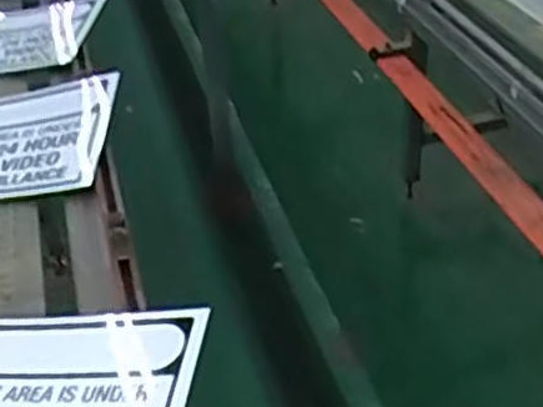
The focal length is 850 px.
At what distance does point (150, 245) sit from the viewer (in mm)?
2067

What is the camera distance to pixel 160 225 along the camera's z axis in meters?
2.102

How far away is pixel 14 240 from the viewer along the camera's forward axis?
3.623 ft

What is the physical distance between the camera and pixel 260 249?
2.196 metres

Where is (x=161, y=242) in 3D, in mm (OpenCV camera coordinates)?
(-268, 96, 2074)

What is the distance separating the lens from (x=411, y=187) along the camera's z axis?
2.226m

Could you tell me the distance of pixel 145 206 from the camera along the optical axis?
212.6 cm

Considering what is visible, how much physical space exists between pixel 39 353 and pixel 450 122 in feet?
3.804

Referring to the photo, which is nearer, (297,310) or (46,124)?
(46,124)

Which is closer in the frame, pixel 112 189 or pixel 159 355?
pixel 159 355

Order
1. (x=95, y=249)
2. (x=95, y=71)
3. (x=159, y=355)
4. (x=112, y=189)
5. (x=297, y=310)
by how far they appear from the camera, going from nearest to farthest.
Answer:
(x=159, y=355), (x=95, y=249), (x=112, y=189), (x=95, y=71), (x=297, y=310)

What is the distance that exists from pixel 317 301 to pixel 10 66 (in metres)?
1.055

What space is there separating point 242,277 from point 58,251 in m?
1.082

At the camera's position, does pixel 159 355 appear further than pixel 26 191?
No

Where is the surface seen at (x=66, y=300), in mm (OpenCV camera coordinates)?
(-240, 114, 994)

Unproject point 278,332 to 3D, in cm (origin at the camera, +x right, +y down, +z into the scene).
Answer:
(1.7, 30.4, 202.4)

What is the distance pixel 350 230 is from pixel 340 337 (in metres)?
0.316

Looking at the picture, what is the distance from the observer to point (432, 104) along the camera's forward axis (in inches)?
72.87

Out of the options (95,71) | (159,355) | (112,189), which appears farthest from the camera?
(95,71)

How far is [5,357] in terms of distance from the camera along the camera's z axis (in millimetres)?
921

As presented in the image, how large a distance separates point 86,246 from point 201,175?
4.098 ft

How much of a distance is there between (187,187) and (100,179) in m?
1.085

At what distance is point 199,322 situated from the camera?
0.888 m
